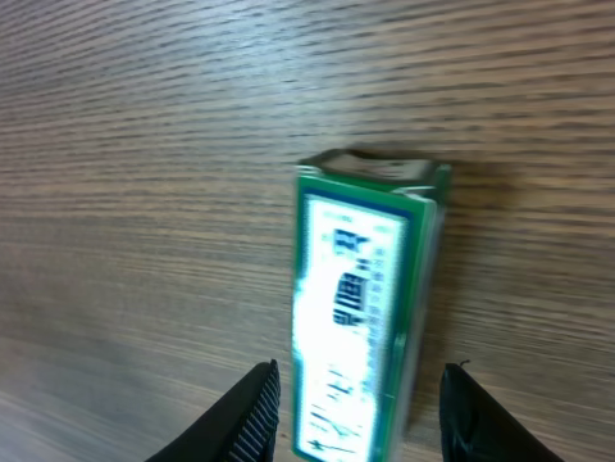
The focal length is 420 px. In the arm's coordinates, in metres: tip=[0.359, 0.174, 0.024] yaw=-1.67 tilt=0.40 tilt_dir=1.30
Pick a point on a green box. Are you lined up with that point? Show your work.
Green box: pixel (369, 196)
Where the gripper would land: (370, 362)
Error right in the picture ≈ 0.000 m
Error up in the picture ≈ 0.042 m
Picture right, in the arm's axes = (cos(yaw), sin(yaw)) = (cos(-1.67), sin(-1.67)) = (-0.099, -0.995)
Picture up, in the arm's axes = (-sin(yaw), cos(yaw)) = (0.995, -0.099)
Move = error right × picture right + error up × picture up = 0.000 × (-0.099, -0.995) + 0.042 × (0.995, -0.099) = (0.042, -0.004) m
New position = tip + move = (0.359, 0.174) + (0.042, -0.004) = (0.401, 0.170) m
Length of the move = √(0.042² + (-0.004)²) = 0.042 m
Lined up (within 0.02 m)? 0.042 ≥ 0.02, so no
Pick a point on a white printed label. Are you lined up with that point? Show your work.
White printed label: pixel (346, 290)
Where the gripper would land: (370, 362)
Error right in the picture ≈ -0.006 m
Error up in the picture ≈ 0.019 m
Picture right, in the arm's axes = (cos(yaw), sin(yaw)) = (cos(-1.67), sin(-1.67)) = (-0.099, -0.995)
Picture up, in the arm's axes = (-sin(yaw), cos(yaw)) = (0.995, -0.099)
Move = error right × picture right + error up × picture up = -0.006 × (-0.099, -0.995) + 0.019 × (0.995, -0.099) = (0.019, 0.004) m
New position = tip + move = (0.359, 0.174) + (0.019, 0.004) = (0.378, 0.178) m
Length of the move = √(0.019² + 0.004²) = 0.019 m
Lined up (within 0.02 m)? 0.019 < 0.02, so yes
